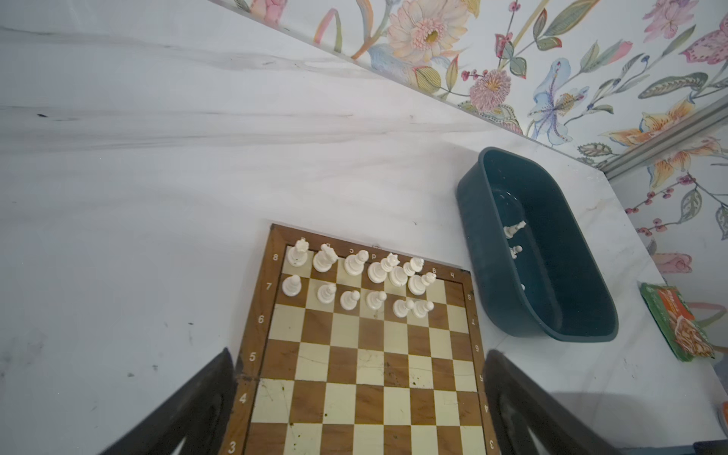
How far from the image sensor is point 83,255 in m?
0.193

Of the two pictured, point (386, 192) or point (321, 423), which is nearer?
point (321, 423)

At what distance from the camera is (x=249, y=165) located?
0.922ft

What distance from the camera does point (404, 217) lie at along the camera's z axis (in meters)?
0.336

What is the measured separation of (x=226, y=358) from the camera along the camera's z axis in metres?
0.090

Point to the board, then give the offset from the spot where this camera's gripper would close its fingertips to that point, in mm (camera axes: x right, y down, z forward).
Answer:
(366, 374), offset (6, 72, 124)

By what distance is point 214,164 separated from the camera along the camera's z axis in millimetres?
266

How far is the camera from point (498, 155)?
1.233 ft

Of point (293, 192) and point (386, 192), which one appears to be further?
point (386, 192)

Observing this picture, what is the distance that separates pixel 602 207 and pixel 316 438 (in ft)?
2.384

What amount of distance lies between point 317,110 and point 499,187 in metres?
0.318

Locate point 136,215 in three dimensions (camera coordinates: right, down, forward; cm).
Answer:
(-19.2, -0.4, 21.8)

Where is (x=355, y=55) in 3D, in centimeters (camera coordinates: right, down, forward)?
(-0.9, -29.2, 48.4)

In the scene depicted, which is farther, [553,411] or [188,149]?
[188,149]

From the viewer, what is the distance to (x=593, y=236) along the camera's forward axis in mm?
507

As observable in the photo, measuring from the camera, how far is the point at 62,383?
0.162m

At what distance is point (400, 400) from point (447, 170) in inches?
12.41

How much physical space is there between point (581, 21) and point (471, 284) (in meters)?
0.497
